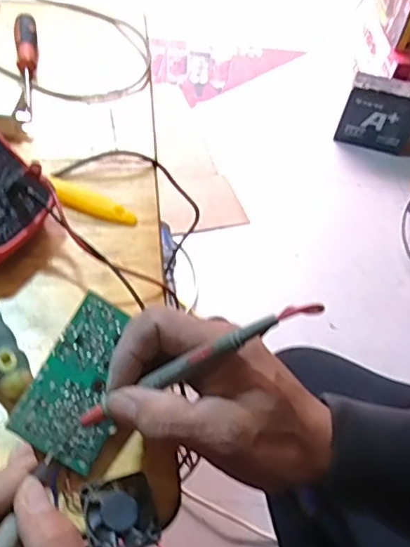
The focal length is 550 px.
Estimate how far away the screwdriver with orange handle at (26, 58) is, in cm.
61.2
